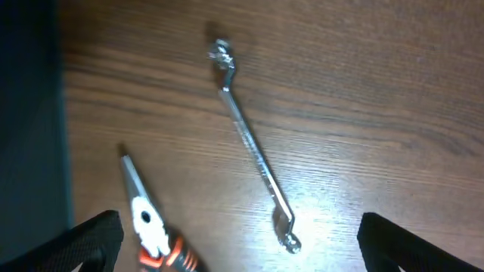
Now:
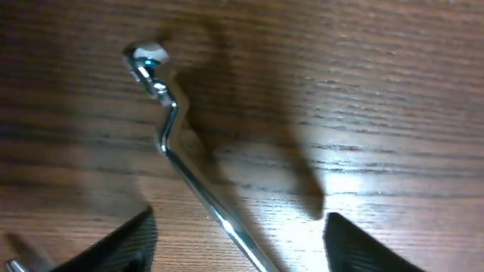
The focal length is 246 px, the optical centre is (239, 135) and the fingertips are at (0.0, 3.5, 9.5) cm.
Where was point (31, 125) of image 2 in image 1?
[152, 77]
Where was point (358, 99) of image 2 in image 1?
[318, 76]
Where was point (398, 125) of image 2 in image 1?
[340, 92]
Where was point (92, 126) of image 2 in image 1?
[182, 80]
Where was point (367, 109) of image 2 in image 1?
[322, 81]
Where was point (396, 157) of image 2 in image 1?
[339, 110]
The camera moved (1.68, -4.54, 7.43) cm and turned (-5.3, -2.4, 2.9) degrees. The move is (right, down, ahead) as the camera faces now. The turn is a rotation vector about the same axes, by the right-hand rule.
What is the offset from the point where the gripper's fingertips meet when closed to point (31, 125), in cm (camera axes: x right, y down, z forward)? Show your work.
Match in image 1: (152, 77)
Lens distortion: small
With the camera's turn undone = (152, 77) rotated by (5.3, 2.4, -2.9) degrees = (158, 58)
Shift in x = 158 − 31 = 127 px
Pixels from centre = 158 − 239 = -81 px
Depth = (focal length × move right − pixels from centre × move ahead) / shift = (246 × 1.68 − (-81) × 7.43) / 127 = (413.28 − (-601.83)) / 127 = 1015.11 / 127 = 8.0 cm
Right of the camera = (x − centre x) × depth / focal length = (31 − 239) × 8.0 / 246 = -6.8 cm
Down from the camera = (y − centre y) × depth / focal length = (125 − 135) × 8.0 / 246 = -0.3 cm
Offset = (right, down, depth) − fingertips = (-6.8, -0.3, 8.0) − (0.0, 3.5, 9.5) = (-6.8, -3.8, -1.5) cm
Between the fingers? no
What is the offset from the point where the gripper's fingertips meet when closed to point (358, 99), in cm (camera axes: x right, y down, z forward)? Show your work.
Match in image 1: (318, 76)
Lens distortion: small
With the camera's turn undone = (318, 76) rotated by (5.3, 2.4, -2.9) degrees = (328, 46)
Shift in y = 46 − 99 = -53 px
Pixels from centre = 46 − 135 = -89 px
Depth = (focal length × move down − pixels from centre × move ahead) / shift = (246 × (-4.54) − (-89) × 7.43) / (-53) = (-1116.84 − (-661.27)) / (-53) = -455.57 / (-53) = 8.6 cm
Right of the camera = (x − centre x) × depth / focal length = (358 − 239) × 8.6 / 246 = 4.2 cm
Down from the camera = (y − centre y) × depth / focal length = (99 − 135) × 8.6 / 246 = -1.3 cm
Offset = (right, down, depth) − fingertips = (4.2, -1.3, 8.6) − (0.0, 3.5, 9.5) = (4.2, -4.8, -0.9) cm
Between the fingers? no
